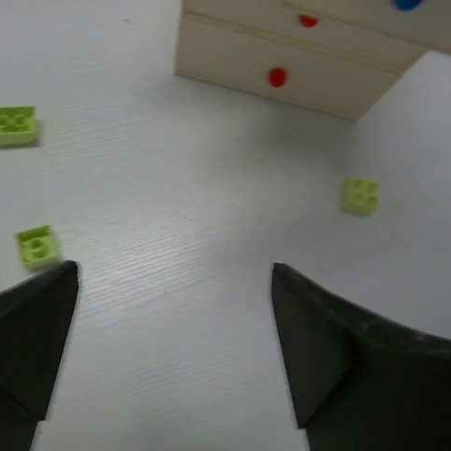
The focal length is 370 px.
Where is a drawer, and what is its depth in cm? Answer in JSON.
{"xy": [229, 58], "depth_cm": 37.7}
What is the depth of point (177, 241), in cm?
36.8
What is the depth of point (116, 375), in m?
0.33
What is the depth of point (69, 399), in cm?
31.5
